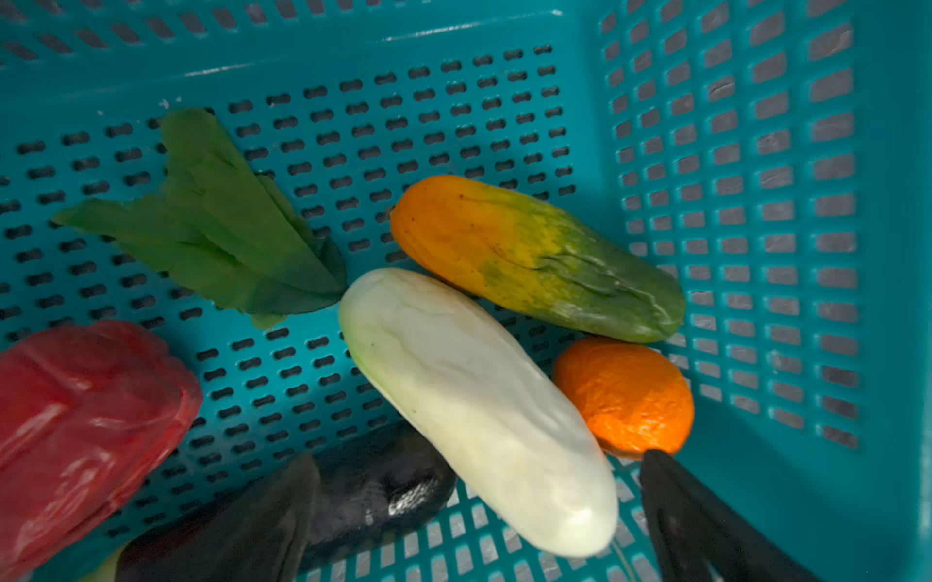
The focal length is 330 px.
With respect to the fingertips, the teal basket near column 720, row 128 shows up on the right side of the frame.
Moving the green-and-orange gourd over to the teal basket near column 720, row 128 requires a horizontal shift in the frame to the right.
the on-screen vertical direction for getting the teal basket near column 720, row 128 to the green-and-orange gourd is down
